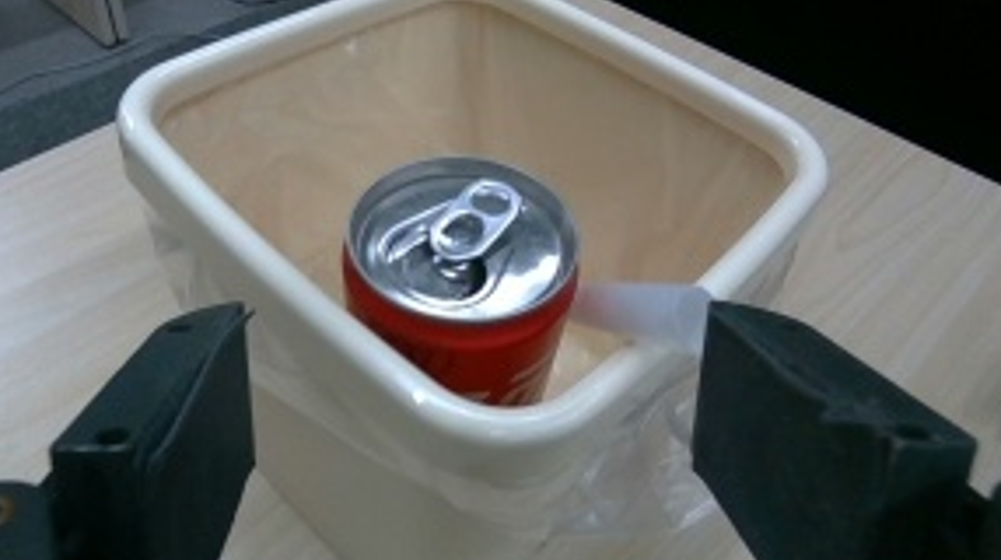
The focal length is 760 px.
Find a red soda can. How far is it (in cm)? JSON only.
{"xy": [460, 292], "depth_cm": 16.8}
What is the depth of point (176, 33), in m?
1.643
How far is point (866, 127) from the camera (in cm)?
47.9
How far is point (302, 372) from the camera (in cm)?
18.3
